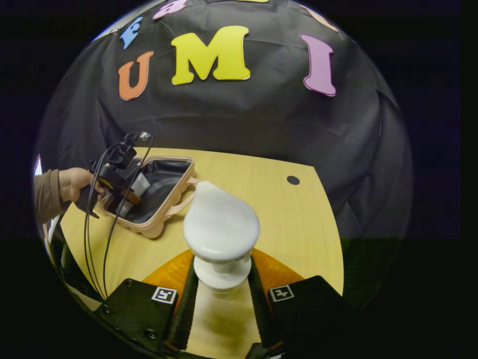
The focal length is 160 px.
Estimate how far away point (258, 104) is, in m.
0.56
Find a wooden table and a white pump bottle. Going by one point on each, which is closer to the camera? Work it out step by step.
Wooden table: pixel (282, 219), depth ≈ 45.1 cm
White pump bottle: pixel (221, 234), depth ≈ 7.9 cm
Comparison: 7.9 < 45.1
Closer to the camera: white pump bottle
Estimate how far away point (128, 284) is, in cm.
7.2
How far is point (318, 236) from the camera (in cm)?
39.9
